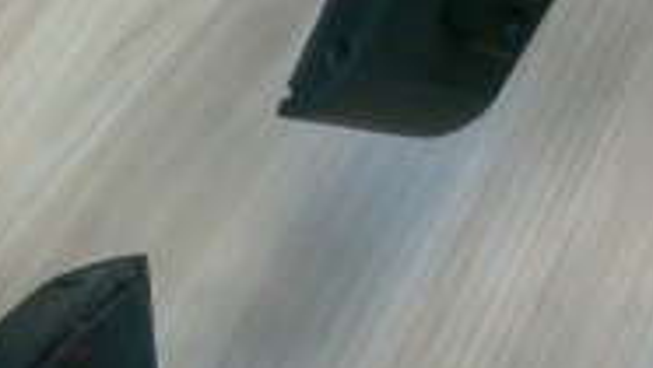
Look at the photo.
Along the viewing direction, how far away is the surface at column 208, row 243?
It's roughly 24.6 centimetres from the lens.
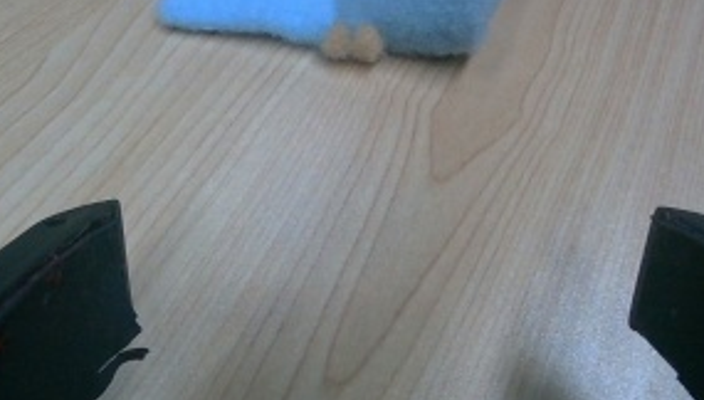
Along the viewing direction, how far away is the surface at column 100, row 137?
It's roughly 15.0 centimetres from the lens.
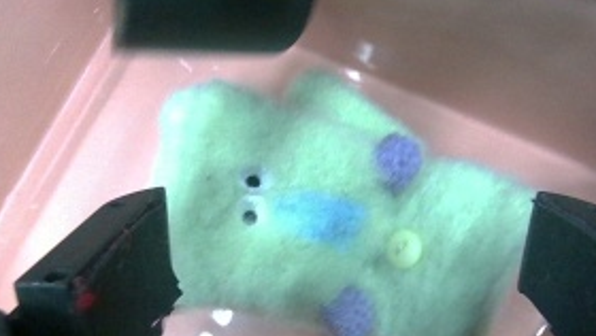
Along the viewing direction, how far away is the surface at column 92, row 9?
It's roughly 22.3 centimetres from the lens.
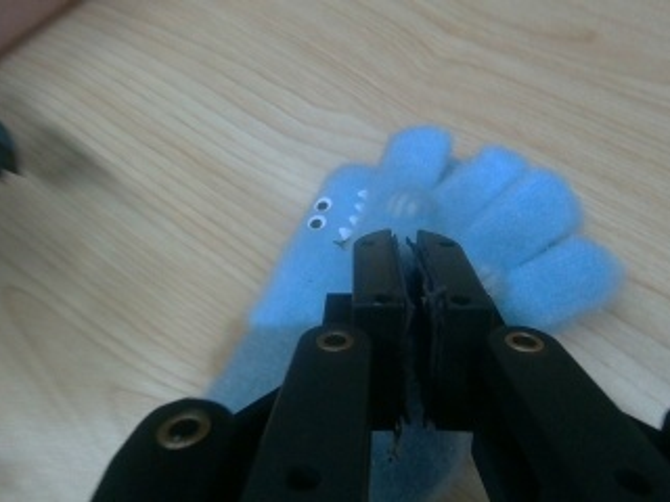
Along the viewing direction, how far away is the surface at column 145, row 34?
It's roughly 21.9 centimetres from the lens.
